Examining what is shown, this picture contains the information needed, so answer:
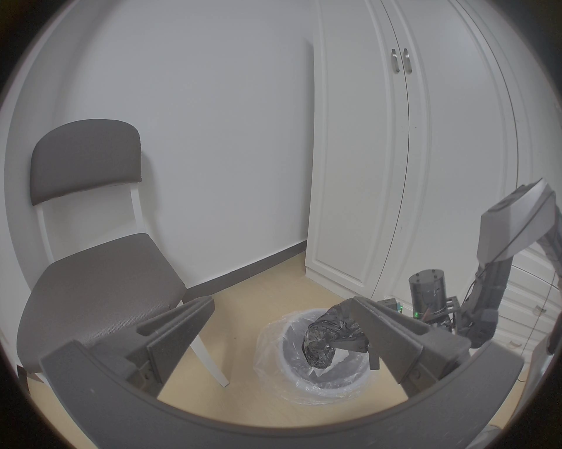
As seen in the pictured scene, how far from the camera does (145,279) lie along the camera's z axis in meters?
0.188

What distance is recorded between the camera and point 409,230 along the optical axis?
1.392ft

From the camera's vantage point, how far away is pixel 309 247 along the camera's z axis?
802 millimetres

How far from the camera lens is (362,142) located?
48.0cm

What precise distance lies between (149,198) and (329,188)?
0.721 meters

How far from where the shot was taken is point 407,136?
35.7cm

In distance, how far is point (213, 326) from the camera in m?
0.539

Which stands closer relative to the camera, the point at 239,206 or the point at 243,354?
the point at 243,354

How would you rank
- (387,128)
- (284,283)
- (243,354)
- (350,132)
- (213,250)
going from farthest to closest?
(284,283)
(213,250)
(350,132)
(243,354)
(387,128)

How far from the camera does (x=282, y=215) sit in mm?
924

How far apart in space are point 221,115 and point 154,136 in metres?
0.277

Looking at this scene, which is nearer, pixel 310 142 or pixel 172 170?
pixel 172 170

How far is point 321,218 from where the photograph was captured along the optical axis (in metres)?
0.706

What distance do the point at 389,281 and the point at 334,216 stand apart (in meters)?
0.363

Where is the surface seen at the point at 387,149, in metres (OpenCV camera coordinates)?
(0.367, -0.264, 0.421)

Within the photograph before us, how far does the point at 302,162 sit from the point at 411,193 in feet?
2.191

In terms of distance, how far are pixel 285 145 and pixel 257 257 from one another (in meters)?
0.665

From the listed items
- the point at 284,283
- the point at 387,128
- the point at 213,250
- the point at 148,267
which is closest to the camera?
the point at 148,267

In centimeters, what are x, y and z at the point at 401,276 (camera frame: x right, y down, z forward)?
(46.2, 19.3, 46.5)

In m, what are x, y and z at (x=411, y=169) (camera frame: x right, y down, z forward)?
(0.426, -0.184, 0.377)

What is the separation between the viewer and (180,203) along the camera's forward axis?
0.525 m

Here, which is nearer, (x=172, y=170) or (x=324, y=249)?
(x=172, y=170)

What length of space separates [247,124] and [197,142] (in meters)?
0.246
